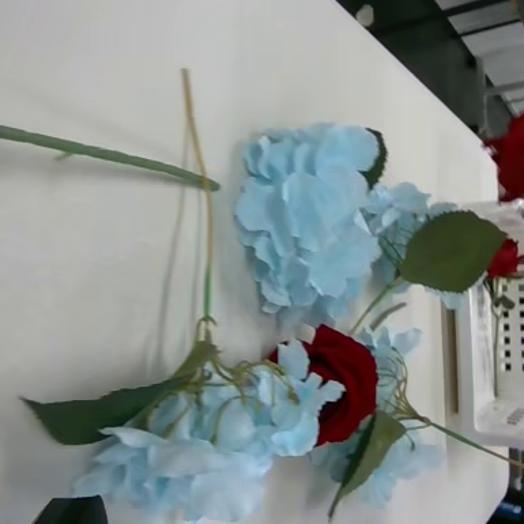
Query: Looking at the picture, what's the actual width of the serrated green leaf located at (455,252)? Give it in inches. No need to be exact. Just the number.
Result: 3
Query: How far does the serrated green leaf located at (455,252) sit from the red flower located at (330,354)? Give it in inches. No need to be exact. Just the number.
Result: 8
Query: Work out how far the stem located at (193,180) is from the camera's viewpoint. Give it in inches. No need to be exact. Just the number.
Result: 14
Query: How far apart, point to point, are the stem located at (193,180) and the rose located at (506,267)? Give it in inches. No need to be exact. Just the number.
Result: 26
